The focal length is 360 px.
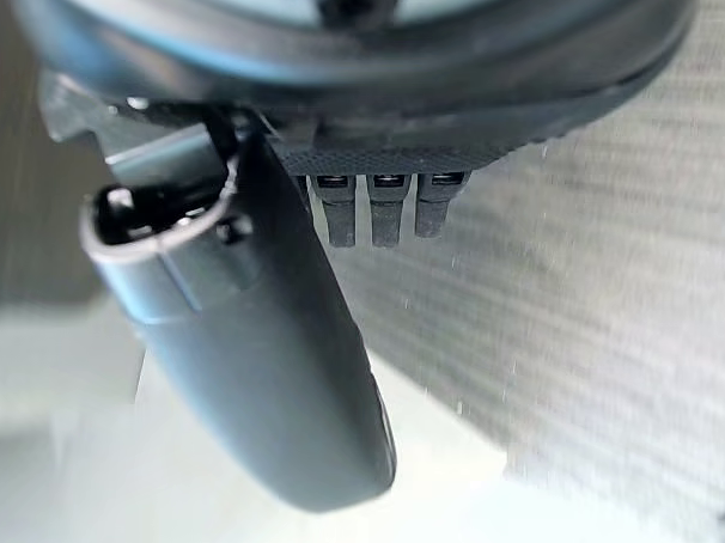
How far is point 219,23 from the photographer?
0.144 feet

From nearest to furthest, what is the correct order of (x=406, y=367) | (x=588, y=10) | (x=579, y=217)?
(x=588, y=10) → (x=579, y=217) → (x=406, y=367)

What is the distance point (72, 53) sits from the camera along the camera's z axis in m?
0.048

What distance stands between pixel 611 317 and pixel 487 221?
264 millimetres

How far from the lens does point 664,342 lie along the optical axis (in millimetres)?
504

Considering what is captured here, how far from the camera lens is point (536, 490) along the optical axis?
0.609m

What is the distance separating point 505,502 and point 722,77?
0.738 meters

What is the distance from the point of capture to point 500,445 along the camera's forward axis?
65.6 centimetres

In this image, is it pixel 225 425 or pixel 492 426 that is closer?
pixel 225 425

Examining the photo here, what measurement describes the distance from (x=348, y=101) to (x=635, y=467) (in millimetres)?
684

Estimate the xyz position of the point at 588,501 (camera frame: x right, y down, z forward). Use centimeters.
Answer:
(35.3, 36.1, 55.6)

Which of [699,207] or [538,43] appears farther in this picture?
[699,207]

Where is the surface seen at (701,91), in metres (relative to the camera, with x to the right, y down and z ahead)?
(0.469, -0.249, 0.491)

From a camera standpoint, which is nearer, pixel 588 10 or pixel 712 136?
pixel 588 10

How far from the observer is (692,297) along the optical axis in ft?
1.599

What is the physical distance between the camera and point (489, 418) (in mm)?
674

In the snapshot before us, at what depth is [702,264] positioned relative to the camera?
0.481m

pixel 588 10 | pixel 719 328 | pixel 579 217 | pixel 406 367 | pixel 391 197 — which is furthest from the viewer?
pixel 406 367

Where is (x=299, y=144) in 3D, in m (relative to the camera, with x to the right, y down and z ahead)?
(-0.013, -0.026, 0.074)

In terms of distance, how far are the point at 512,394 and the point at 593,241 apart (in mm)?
297

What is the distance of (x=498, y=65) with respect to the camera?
0.055m

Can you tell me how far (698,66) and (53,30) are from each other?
0.726 m

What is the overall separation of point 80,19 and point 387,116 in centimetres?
4.3
